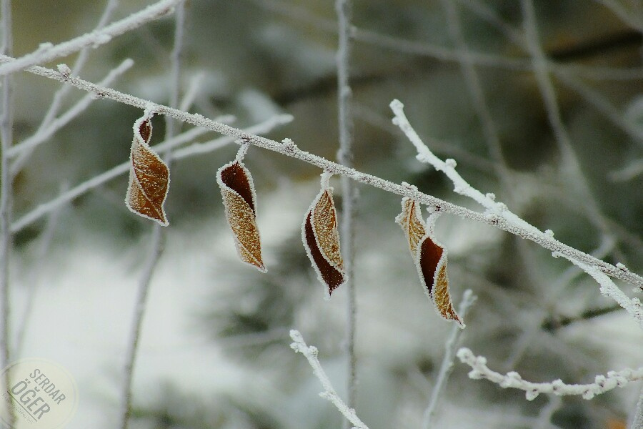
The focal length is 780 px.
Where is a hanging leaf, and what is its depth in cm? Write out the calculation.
Pixel: (428, 257)
Endpoints: (405, 197), (461, 326)
Size in pixels = √((461 − 405)² + (326 − 197)²) = 141 px
True size ≈ 5.5 cm
Depth = focal length × true size / size in pixels = 780 × 5.5 / 141 = 30.4 cm
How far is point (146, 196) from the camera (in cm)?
29.7
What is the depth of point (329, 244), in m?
0.303
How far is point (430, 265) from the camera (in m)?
0.304
